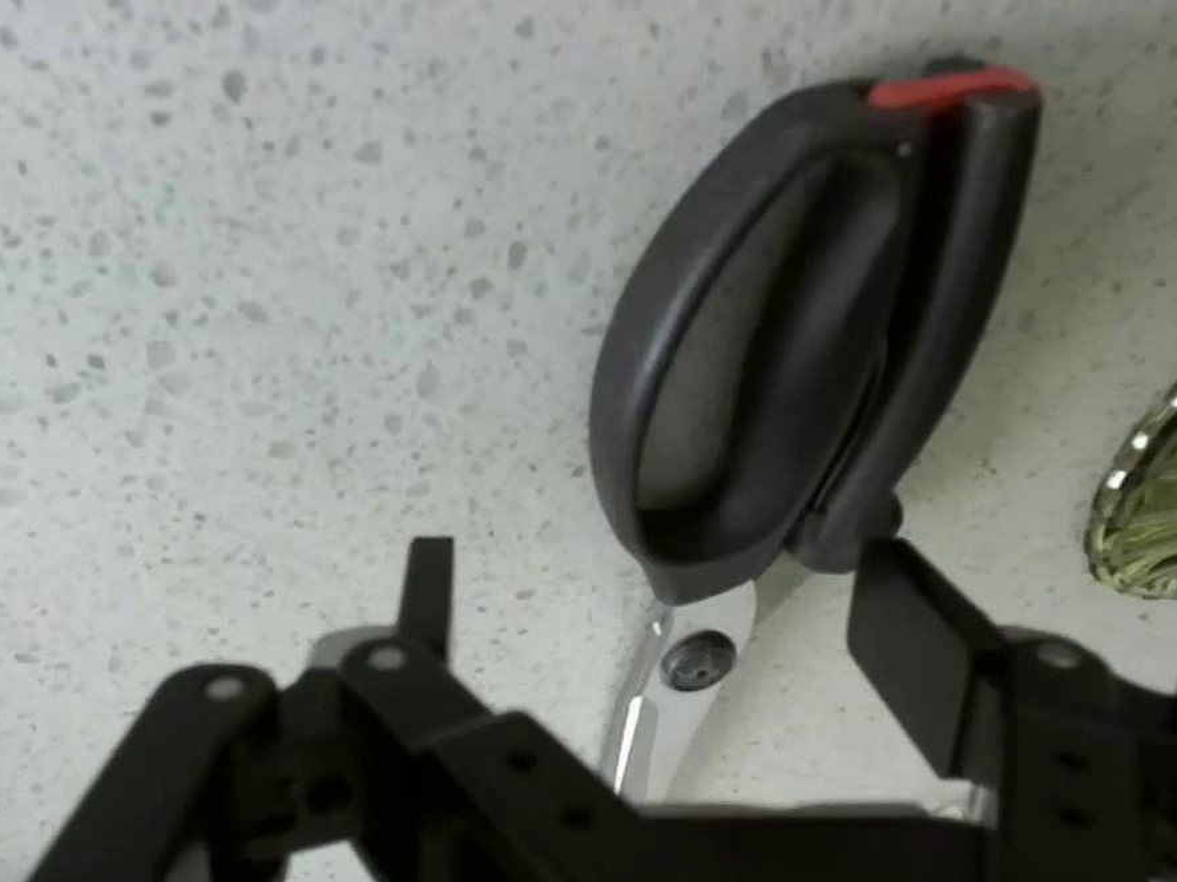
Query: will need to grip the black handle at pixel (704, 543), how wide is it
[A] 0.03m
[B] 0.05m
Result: B
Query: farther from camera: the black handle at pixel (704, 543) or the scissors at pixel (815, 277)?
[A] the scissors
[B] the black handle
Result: B
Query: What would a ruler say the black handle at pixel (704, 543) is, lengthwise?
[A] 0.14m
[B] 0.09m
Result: B
